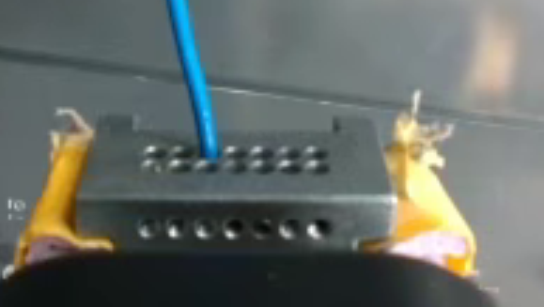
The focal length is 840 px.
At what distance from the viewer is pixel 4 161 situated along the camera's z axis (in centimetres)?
29.1

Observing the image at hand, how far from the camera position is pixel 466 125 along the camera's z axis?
0.802 feet

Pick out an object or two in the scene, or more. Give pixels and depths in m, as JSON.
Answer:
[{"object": "grey connector", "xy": [229, 178], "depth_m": 0.114}]

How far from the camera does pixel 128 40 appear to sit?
26.7 centimetres

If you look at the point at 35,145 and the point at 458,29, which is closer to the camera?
the point at 458,29

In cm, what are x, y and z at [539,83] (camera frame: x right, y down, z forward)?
(7.4, -2.0, 23.6)

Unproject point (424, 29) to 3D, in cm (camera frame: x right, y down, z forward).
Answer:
(4.3, -3.5, 24.1)

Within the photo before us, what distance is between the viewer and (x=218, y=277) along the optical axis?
3.34 inches

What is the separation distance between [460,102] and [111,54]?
110 millimetres

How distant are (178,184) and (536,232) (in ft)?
0.527

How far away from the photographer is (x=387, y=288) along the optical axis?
0.084 m

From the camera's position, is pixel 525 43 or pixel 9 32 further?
pixel 9 32

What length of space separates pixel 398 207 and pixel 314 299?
1.42 inches

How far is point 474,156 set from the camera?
0.806 ft

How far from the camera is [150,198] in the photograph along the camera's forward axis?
0.111 meters

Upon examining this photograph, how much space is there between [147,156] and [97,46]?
0.160 meters

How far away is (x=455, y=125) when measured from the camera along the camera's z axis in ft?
0.807

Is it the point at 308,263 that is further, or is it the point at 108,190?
the point at 108,190
